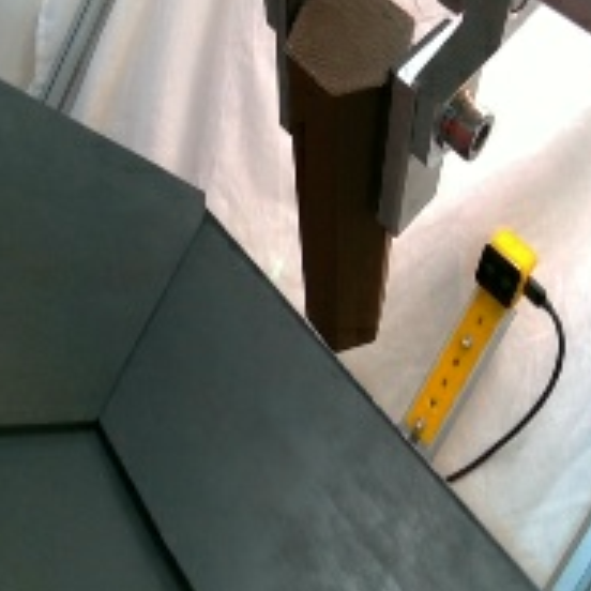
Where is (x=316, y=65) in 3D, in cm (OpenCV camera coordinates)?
(0.5, -4.2, 11.9)

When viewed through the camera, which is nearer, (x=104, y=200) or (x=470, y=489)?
(x=104, y=200)

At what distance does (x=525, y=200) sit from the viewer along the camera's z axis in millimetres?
526

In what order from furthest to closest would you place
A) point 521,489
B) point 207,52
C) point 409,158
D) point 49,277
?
point 207,52, point 521,489, point 49,277, point 409,158

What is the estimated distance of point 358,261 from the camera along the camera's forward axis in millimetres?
154

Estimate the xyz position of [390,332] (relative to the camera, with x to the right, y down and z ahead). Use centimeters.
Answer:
(10.8, 3.1, 56.8)

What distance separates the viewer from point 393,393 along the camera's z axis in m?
0.56

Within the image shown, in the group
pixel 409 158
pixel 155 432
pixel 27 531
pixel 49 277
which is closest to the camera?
pixel 409 158

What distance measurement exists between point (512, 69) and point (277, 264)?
1.091 feet

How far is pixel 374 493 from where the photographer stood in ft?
1.45

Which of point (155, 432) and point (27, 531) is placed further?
point (155, 432)

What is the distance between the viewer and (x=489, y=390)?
1.748 ft

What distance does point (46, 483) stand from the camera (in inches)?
15.53

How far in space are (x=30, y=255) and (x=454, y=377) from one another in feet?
1.31

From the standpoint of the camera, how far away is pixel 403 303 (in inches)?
22.18

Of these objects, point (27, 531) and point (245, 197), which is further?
point (245, 197)

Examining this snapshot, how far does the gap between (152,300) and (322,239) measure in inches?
16.13

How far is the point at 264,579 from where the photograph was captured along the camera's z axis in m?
0.40

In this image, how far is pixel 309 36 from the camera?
12.3 centimetres

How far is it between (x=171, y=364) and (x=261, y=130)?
320 mm

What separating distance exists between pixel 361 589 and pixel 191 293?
0.914 feet

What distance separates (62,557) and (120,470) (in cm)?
9.3

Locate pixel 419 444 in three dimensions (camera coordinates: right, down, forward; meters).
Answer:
(0.128, 0.115, 0.519)
